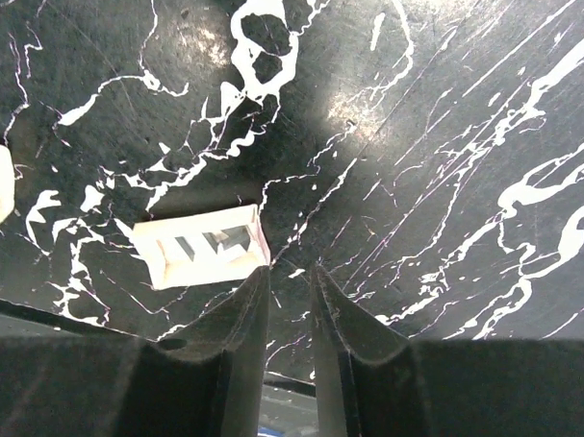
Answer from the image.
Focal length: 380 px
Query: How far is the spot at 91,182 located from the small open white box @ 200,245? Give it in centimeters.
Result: I get 5.1cm.
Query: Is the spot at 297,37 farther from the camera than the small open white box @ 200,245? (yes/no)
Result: No
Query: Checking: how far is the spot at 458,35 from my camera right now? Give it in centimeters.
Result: 12.5cm.
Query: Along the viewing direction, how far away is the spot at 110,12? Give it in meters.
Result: I'd say 0.117m.
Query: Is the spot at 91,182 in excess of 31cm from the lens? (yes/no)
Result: No
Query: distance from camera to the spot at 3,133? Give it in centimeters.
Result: Roughly 14.0cm.
